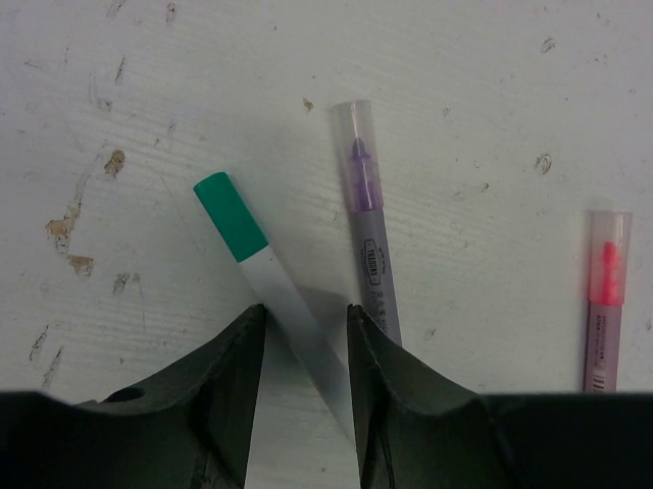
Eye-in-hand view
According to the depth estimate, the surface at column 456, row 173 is 6.1 inches from the camera.
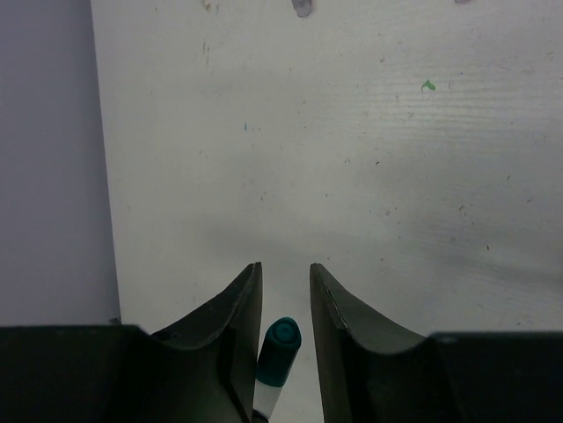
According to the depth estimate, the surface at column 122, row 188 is 20.5 inches from the camera.
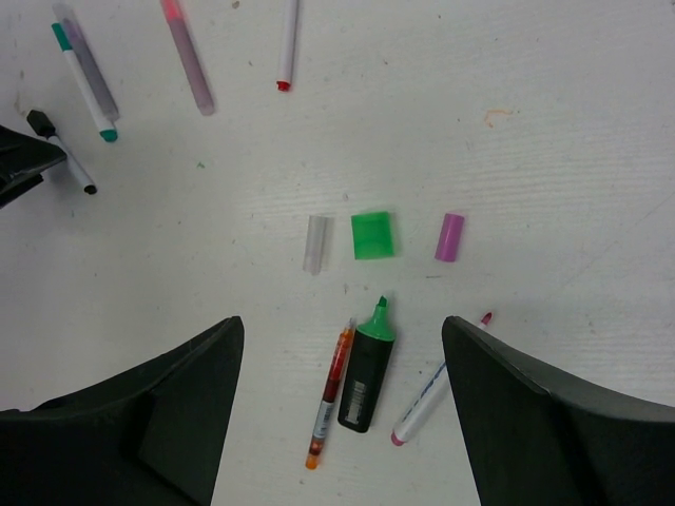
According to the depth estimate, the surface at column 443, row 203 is 10.6 inches from the camera.
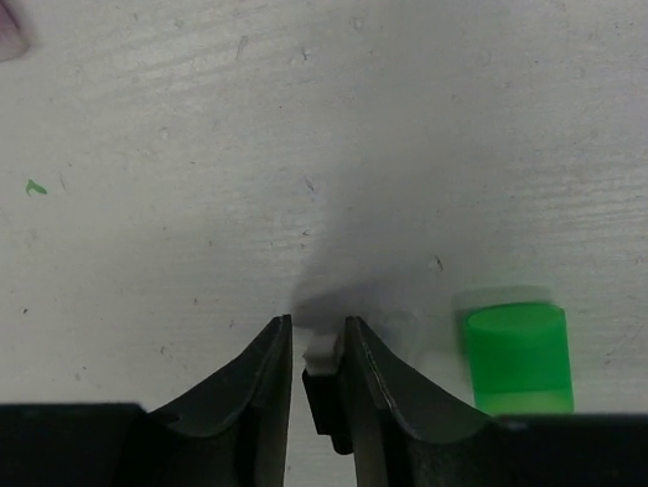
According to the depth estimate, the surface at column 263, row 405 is 3.5 inches from the camera.
